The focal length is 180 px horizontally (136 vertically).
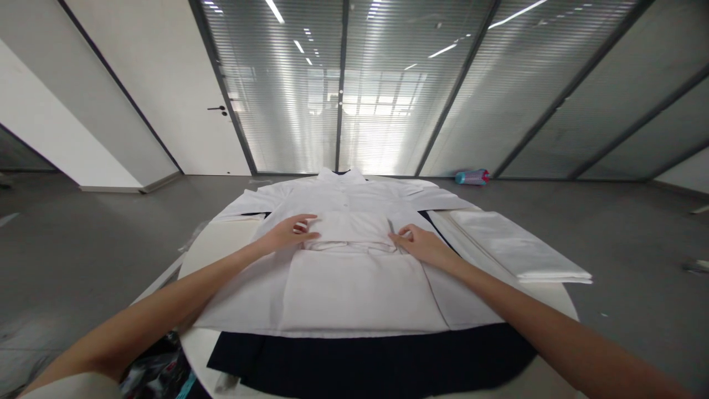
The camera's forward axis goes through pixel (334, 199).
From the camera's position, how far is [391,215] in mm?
508

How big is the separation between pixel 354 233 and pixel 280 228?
0.539 feet

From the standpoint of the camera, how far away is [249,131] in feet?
9.636

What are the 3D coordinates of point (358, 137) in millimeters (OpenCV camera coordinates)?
(596, -2024, 4309)

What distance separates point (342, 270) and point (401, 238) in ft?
0.494

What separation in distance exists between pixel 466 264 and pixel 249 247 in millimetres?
359

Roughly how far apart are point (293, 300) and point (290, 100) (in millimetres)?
4286

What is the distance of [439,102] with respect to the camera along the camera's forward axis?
10.430ft

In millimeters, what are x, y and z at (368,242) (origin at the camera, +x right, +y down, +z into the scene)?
(76, 123, 385)

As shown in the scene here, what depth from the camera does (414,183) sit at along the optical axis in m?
0.653

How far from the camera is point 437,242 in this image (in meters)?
0.325

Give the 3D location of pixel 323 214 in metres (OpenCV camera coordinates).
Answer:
(-0.028, 0.049, 0.454)

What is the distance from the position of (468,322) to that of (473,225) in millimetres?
274

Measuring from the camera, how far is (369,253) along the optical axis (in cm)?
37.0

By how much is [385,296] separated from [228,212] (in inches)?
18.82

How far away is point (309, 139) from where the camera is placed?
476.4cm

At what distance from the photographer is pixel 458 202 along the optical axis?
0.581 m

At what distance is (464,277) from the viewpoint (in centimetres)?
27.7
